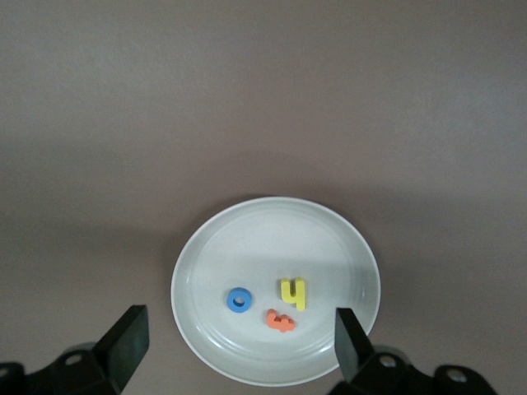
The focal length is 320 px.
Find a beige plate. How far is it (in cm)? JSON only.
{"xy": [246, 239], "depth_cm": 31.0}
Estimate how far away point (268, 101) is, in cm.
28.6
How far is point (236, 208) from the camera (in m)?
0.281
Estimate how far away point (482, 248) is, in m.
0.319
